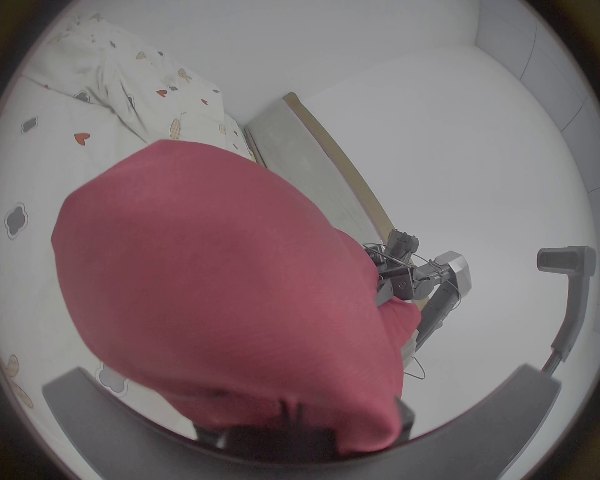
Depth to point <376, 122>, please. Report lengths in cm.
75.6
Checking: how far is point <376, 122> from point <425, 139>? Report lengths in cm.
29.3
Which is farther from the spot the photo was taken from, point <182, 118> or point <316, 152>?
point <316, 152>
What's the spatial distance between point <403, 147> and point <182, 118>? Report lengths in cm.
96.3
how about point <431, 153>, is it farther than 34 cm from the camera
Write 1 for yes and 0 for no.
1
Seen from the camera, which is farther off, point <298, 103> or point <425, 139>?
point <298, 103>
Point <403, 147> — depth? Report lengths in cm.
69.7
What distance separates point <298, 103> from point <431, 153>? Report lengths in cm.
84.4
